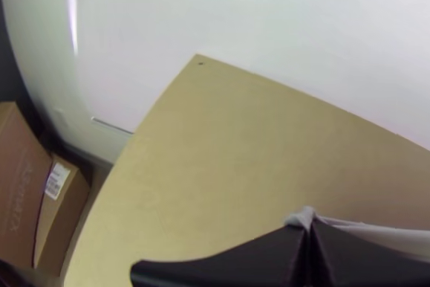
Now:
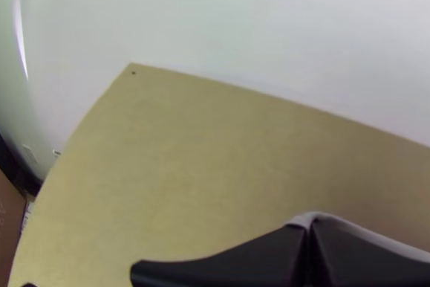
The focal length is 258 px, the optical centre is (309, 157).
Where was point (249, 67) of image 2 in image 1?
[303, 73]
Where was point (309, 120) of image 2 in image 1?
[345, 121]
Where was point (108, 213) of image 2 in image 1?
[189, 178]
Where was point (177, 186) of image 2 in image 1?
[247, 162]
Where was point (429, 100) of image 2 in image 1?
out of view
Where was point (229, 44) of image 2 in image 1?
[289, 53]
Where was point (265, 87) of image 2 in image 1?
[312, 90]
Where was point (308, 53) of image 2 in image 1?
[351, 69]
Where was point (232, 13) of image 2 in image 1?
[296, 29]
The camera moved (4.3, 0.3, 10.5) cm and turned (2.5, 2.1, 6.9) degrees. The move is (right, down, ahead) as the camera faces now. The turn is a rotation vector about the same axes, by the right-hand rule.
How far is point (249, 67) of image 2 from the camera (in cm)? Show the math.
Same point in image 1: (303, 73)
Lens distortion: too large to triangulate
Estimated depth ≈ 36.5 cm
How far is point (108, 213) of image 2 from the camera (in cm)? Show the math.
Same point in image 1: (189, 178)
Lens distortion: too large to triangulate
Estimated depth ≈ 20.1 cm
